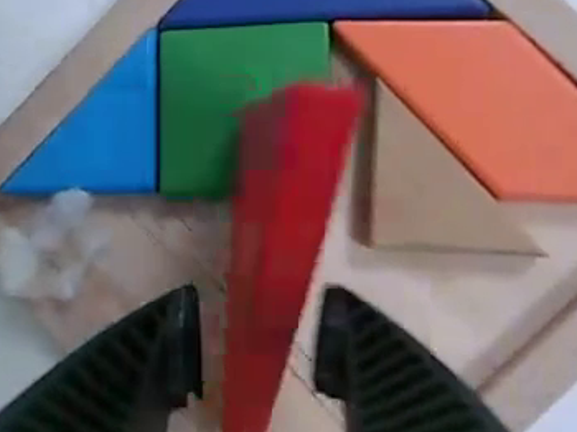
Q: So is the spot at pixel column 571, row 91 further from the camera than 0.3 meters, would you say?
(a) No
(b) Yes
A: (a)
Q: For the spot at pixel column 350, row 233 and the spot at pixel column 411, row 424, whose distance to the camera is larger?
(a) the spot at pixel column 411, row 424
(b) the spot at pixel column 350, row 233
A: (b)
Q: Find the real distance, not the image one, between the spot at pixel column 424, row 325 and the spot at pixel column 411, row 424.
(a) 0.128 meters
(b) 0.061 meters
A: (b)
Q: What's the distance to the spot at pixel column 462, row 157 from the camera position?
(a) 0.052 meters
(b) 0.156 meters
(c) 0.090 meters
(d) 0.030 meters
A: (b)
